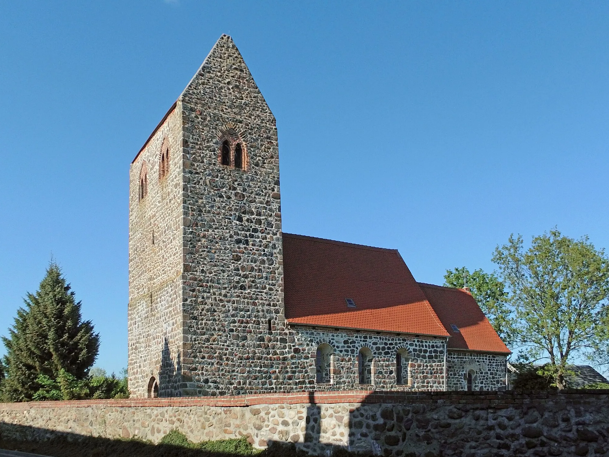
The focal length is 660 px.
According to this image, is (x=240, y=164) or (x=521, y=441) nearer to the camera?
(x=521, y=441)

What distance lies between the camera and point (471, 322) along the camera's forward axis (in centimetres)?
3202

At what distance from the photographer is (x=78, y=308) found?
30764mm

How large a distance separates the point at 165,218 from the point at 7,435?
9.17 m

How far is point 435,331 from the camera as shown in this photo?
2720 centimetres

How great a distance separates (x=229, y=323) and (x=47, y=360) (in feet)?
38.6

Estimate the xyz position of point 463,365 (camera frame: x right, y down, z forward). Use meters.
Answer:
(7.08, 6.10, 29.17)

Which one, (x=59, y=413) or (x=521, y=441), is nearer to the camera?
(x=521, y=441)

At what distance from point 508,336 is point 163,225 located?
79.4 feet

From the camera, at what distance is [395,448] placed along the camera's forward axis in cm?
1147

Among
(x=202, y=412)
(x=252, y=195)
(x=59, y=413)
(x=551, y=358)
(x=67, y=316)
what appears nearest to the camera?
(x=202, y=412)

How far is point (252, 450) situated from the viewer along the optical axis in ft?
44.0

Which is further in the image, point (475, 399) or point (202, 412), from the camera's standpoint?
point (202, 412)

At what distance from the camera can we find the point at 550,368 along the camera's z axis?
1452 inches

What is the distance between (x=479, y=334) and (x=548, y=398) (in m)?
21.9

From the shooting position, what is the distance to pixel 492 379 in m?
30.6

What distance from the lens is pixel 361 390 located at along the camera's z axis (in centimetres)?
1227

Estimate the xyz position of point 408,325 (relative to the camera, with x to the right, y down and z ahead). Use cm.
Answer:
(424, 394, 2665)

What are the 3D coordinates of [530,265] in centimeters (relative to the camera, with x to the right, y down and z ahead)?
(1336, 221, 3871)

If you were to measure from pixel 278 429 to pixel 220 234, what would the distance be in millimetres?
10706

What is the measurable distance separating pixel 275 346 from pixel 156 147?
9.17 meters

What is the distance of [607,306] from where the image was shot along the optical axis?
121 feet

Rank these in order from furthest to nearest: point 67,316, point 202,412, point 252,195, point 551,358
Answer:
point 551,358 → point 67,316 → point 252,195 → point 202,412
